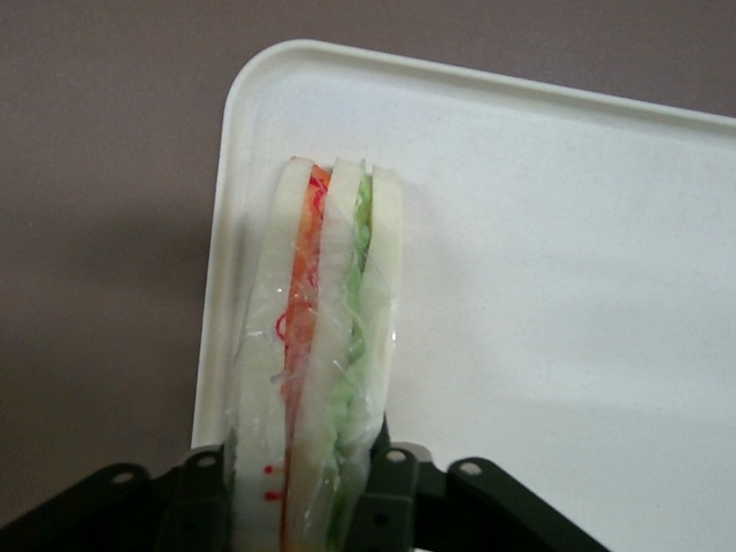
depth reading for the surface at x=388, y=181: 19 cm
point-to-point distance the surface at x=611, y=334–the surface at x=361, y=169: 14 cm
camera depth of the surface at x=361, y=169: 18 cm
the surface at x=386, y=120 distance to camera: 20 cm
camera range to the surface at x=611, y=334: 22 cm
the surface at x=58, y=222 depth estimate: 21 cm
